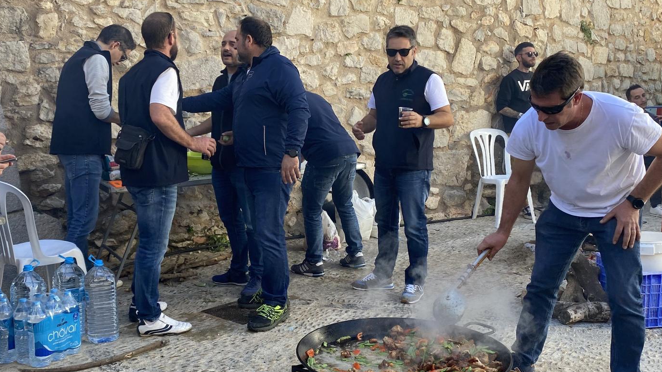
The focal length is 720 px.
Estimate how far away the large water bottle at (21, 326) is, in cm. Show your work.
Endpoints: (22, 297), (21, 364)
True size ≈ 39.5 cm
Apparent size = √((22 - 21)² + (364 - 297)²) = 67 px
Depth = focal length · true size / apparent size = 720 · 39.5 / 67 = 424.5 cm
